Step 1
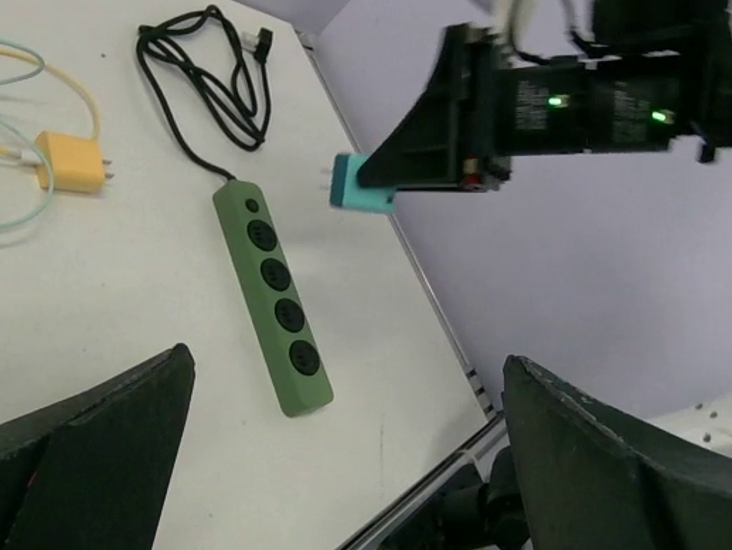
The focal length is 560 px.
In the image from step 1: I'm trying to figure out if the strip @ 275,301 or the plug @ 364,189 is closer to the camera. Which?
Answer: the plug
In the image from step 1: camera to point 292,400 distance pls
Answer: about 514 mm
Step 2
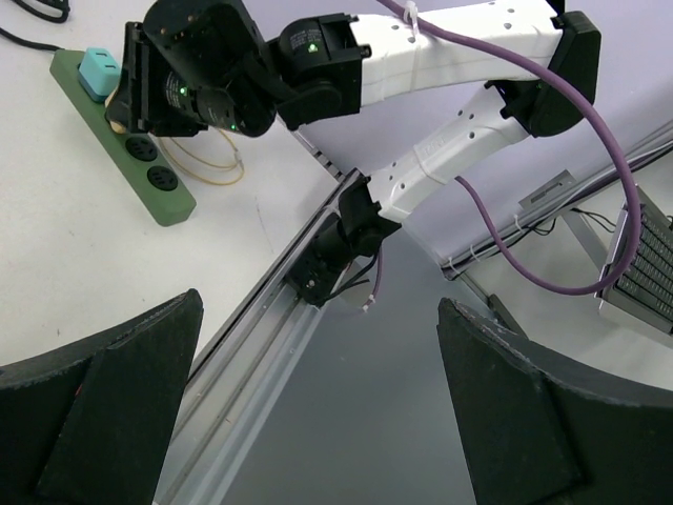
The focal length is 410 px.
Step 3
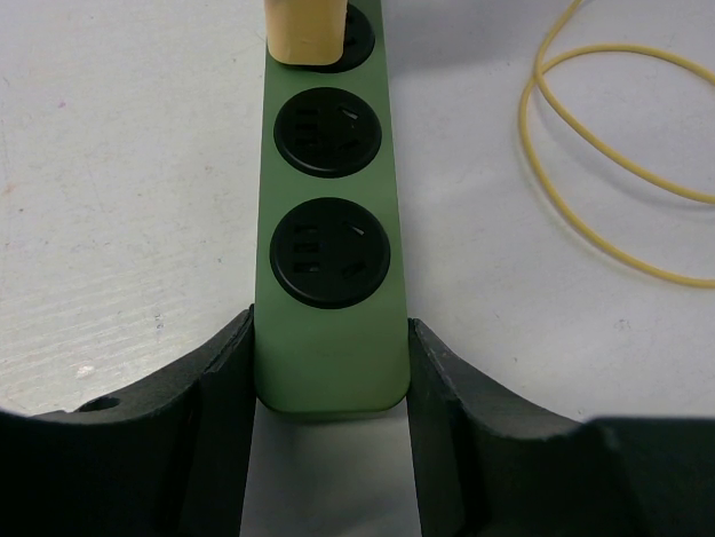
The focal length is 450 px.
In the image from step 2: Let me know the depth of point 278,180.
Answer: about 692 mm
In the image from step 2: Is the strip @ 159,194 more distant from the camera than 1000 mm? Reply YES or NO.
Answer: NO
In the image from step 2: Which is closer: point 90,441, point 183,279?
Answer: point 90,441
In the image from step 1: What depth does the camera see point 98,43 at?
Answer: about 571 mm
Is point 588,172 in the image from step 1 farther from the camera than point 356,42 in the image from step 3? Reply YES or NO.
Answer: YES
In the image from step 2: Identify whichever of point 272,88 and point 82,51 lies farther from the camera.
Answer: point 82,51
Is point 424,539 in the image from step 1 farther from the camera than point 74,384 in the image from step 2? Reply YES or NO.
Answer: YES
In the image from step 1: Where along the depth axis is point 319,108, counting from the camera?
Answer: about 849 mm
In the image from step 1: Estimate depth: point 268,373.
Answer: about 531 mm
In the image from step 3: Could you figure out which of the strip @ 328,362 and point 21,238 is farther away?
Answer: point 21,238
